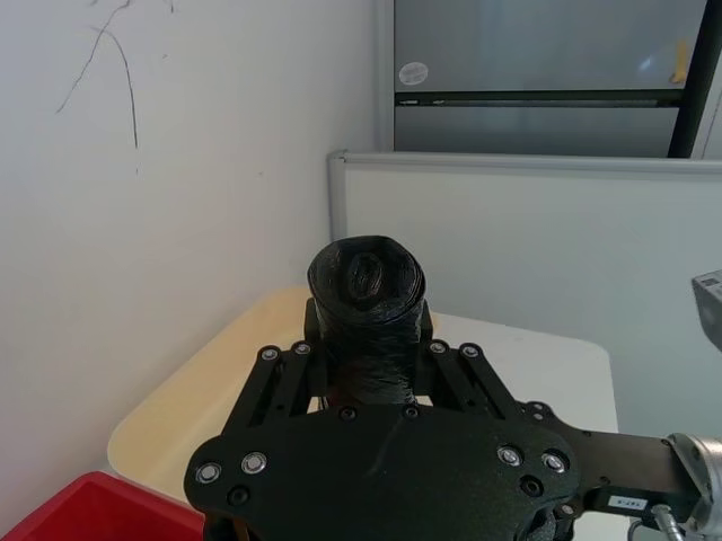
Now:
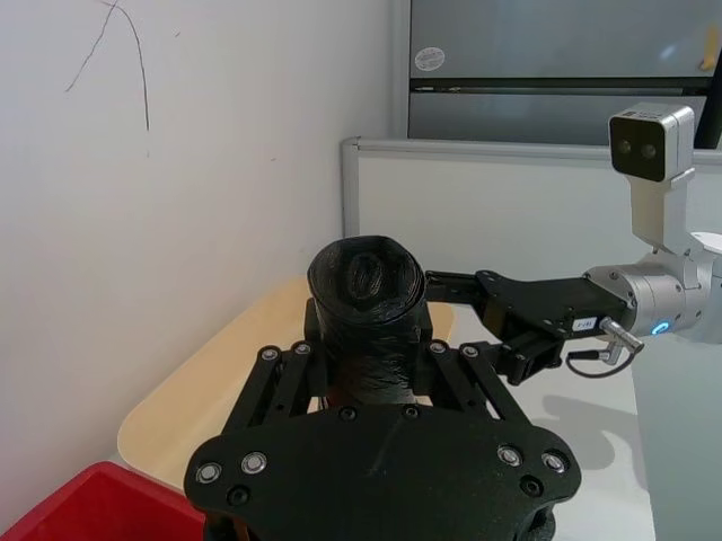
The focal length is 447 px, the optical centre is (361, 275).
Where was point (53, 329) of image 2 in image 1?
[44, 343]
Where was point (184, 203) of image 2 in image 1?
[173, 218]
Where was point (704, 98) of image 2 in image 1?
[677, 109]
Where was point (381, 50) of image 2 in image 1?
[367, 65]
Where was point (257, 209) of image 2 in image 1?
[246, 222]
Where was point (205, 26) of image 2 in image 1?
[192, 47]
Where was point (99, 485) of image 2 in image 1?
[90, 495]
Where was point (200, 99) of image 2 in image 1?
[188, 117]
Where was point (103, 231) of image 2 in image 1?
[93, 246]
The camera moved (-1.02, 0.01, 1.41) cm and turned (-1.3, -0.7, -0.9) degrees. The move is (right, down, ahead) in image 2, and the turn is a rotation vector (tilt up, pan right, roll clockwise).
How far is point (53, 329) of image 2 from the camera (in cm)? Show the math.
Match in image 1: (44, 343)
Lens distortion: small
With the camera's turn undone = (44, 343) rotated by (1.3, 0.7, 0.9) degrees = (52, 327)
Shift in y = 327 - 329 = -2 px, too small to triangulate
Estimated depth ≈ 38.6 cm
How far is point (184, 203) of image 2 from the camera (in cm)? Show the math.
Match in image 1: (173, 218)
Lens distortion: small
With the camera's turn undone = (173, 218) rotated by (1.3, 0.7, 0.9) degrees = (180, 205)
Shift in x = 180 - 184 = -4 px, too small to triangulate
Estimated depth ≈ 50.0 cm
